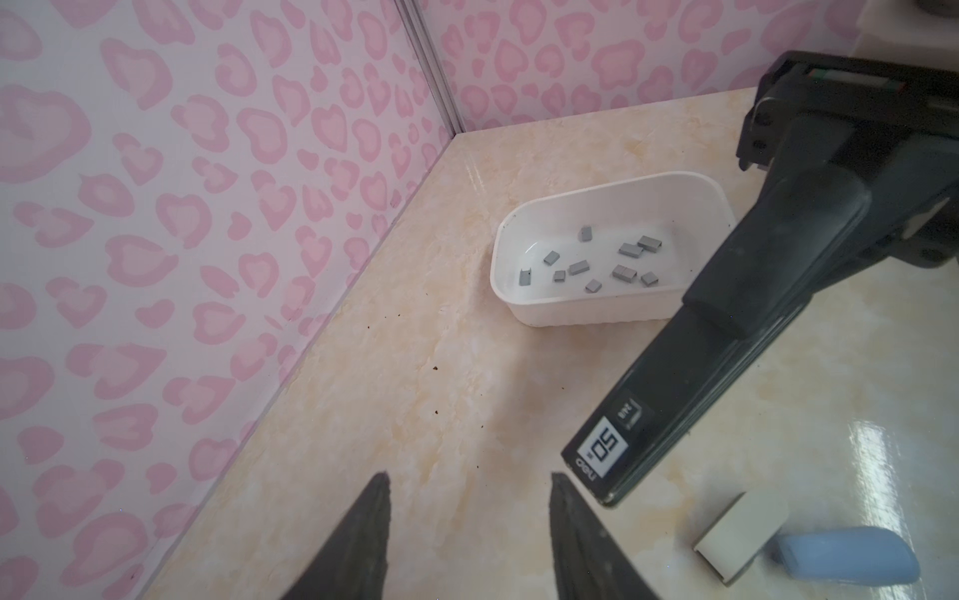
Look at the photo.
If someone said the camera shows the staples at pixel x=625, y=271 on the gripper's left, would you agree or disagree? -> disagree
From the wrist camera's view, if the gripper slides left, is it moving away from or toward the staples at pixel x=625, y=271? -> away from
